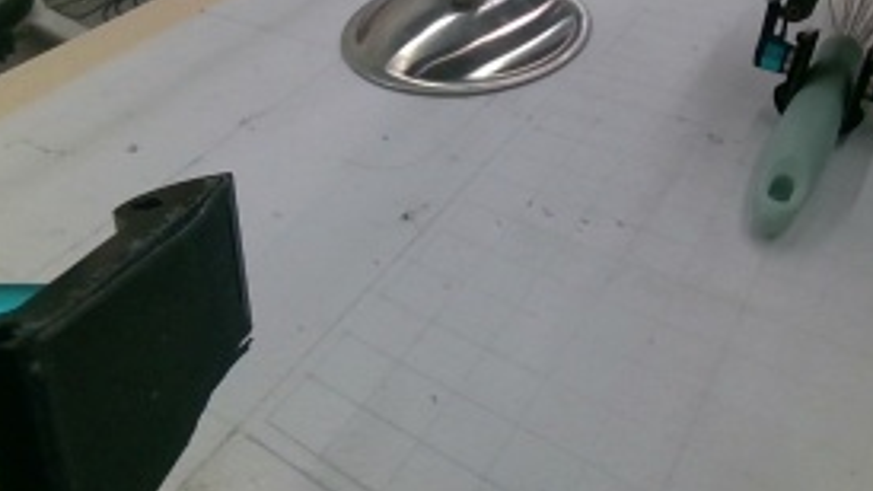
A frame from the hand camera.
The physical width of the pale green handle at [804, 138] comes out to 0.024 m.
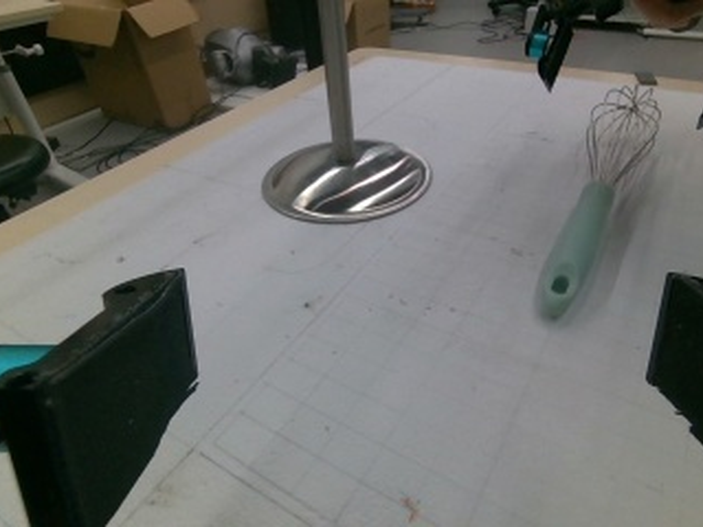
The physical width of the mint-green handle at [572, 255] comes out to 0.025 m.
